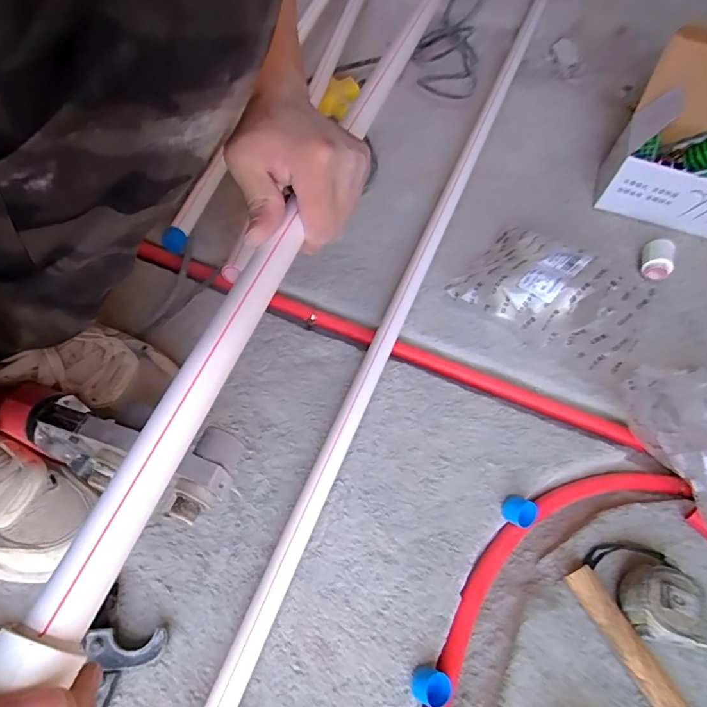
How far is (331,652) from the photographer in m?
0.389

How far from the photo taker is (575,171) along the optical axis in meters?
0.809

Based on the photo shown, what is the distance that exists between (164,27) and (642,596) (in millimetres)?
523

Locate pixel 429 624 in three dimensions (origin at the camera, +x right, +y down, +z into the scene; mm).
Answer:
(68, 251, 412)

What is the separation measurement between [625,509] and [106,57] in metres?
0.570

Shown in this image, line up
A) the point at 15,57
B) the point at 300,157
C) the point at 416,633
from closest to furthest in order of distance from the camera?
the point at 15,57 < the point at 300,157 < the point at 416,633

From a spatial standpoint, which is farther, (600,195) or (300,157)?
(600,195)

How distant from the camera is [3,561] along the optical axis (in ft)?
1.183

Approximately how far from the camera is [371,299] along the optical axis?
618 mm

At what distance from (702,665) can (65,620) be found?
0.533 meters

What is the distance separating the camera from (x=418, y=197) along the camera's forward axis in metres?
0.730

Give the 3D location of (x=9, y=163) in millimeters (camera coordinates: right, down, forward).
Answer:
(-152, -82, 211)

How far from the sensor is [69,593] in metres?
0.181

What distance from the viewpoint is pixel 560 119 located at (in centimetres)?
88.6

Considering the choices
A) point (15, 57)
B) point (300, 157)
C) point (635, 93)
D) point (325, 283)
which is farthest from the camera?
point (635, 93)

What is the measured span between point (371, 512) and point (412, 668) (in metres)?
0.143

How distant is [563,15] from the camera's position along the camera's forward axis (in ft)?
3.413

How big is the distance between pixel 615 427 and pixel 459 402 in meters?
0.188

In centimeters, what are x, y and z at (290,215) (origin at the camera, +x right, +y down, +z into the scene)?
(-4.6, -9.2, 34.3)

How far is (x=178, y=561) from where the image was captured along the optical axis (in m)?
0.417

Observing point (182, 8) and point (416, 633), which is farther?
point (416, 633)

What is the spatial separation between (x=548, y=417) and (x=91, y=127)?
0.532m

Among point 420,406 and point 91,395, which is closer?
point 91,395
